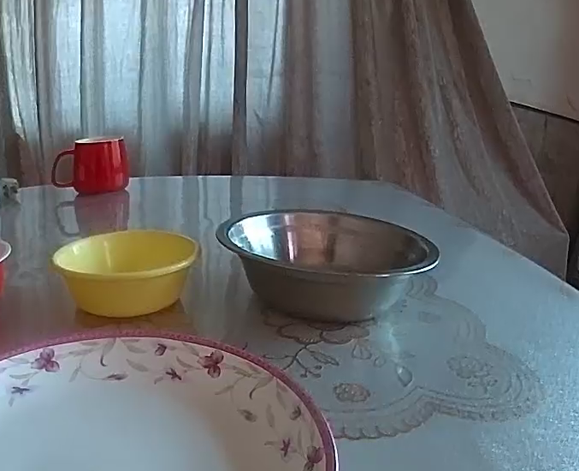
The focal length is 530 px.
How far away from the viewer does the surface at <423, 353> sit (m)? No need to be exact.
0.4 m.

What is the true 3D distance from the surface at <211, 101> to the surface at <431, 44> (m)? No need to be exact.
0.8 m.

Hey, which is nearer the camera, the surface at <497, 113> or the surface at <50, 426>?
The surface at <50, 426>.

